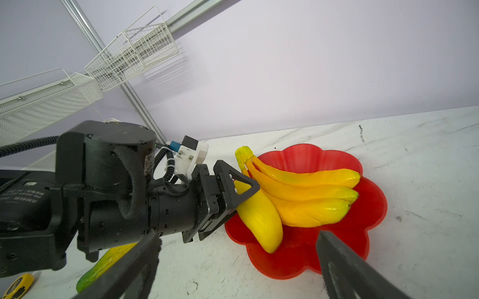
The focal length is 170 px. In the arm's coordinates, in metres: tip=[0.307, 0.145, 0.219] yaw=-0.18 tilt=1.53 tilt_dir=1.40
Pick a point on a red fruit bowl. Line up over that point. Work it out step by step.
Red fruit bowl: pixel (303, 158)
Where the gripper would land: below the image
Gap right in the image: about 0.100 m
Gap up in the image: about 0.251 m
Image right, in the arm's axes = (cos(yaw), sin(yaw)) = (cos(-0.18), sin(-0.18)) = (0.984, -0.179)
Image up, in the arm's axes = (-sin(yaw), cos(yaw)) = (0.179, 0.984)
Move = gap right * image right + gap up * image up = 0.100 * (0.984, -0.179) + 0.251 * (0.179, 0.984) = (0.143, 0.229) m
Target = tip + move = (0.307, 0.145) + (0.143, 0.229) = (0.450, 0.374) m
Length of the move = sqrt(0.143^2 + 0.229^2) = 0.270 m
Lined up already (within 0.02 m)? 0.270 >= 0.02, so no
